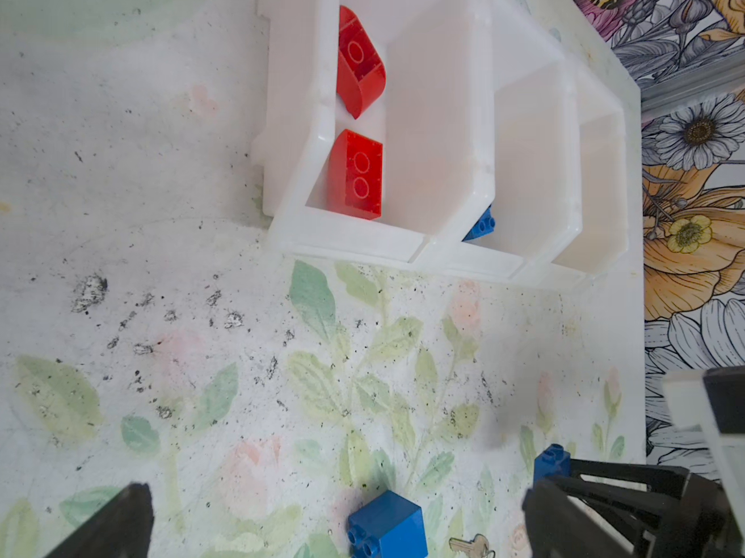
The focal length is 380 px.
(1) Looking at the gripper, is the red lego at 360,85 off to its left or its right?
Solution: right
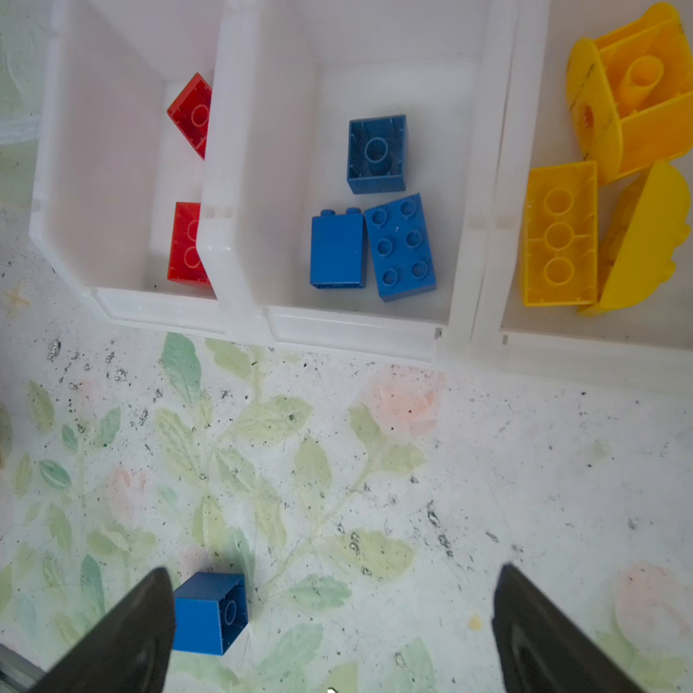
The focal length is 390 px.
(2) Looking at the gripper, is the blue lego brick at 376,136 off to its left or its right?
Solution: right
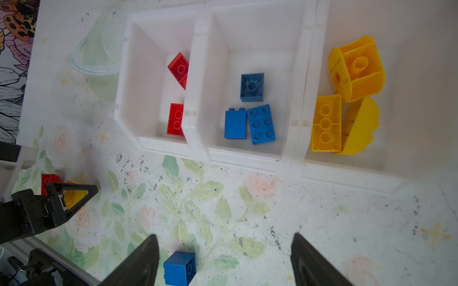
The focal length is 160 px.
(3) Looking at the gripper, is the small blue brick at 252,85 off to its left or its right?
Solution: right
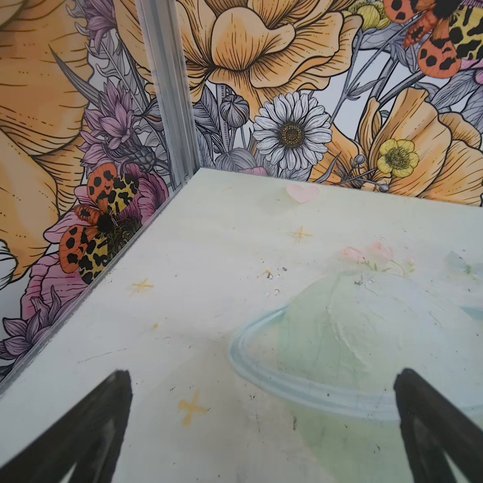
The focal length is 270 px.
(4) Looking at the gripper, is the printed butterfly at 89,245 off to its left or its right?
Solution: left
